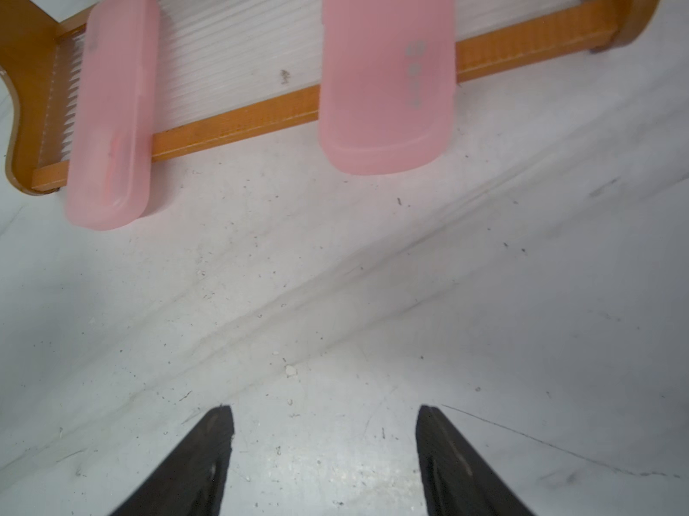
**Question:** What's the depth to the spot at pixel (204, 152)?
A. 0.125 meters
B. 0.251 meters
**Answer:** B

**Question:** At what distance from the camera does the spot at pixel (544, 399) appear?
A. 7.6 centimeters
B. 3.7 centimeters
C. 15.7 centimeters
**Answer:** C

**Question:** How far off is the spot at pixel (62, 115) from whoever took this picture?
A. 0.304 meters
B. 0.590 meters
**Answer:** A

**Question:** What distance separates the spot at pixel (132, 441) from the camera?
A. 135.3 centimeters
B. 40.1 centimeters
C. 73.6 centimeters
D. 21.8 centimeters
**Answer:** D

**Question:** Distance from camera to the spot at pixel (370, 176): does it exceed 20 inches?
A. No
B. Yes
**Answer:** A

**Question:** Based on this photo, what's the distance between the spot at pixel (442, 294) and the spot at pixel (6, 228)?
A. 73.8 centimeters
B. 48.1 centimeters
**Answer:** B

